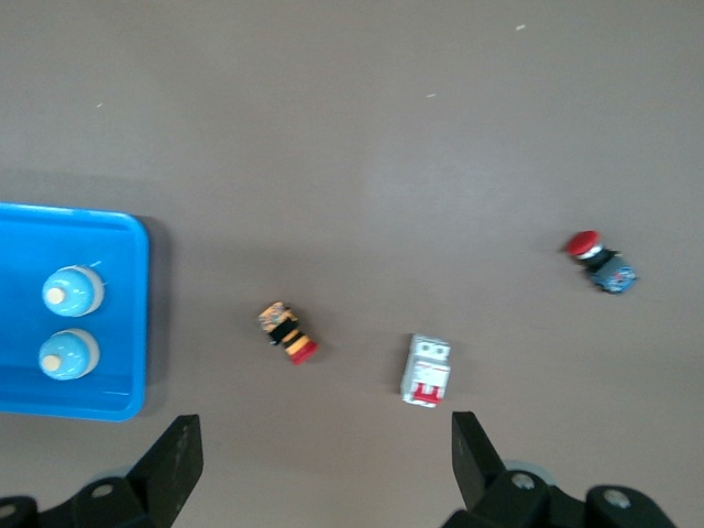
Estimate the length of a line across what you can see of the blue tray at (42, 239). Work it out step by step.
Real size ≈ 26.1 cm
Edge pixels: (70, 416), (74, 209)
Apparent size = √((74 - 70)² + (416 - 209)²) = 207 px
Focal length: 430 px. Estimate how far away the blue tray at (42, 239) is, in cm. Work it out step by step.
Depth = focal length × real size / apparent size = 430 × 26.1 / 207 = 54.2 cm
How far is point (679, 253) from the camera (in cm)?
51.5
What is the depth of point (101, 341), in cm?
55.1
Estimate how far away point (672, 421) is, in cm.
53.9
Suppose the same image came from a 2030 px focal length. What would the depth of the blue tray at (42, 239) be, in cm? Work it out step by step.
Depth = focal length × real size / apparent size = 2030 × 26.1 / 207 = 256.0 cm
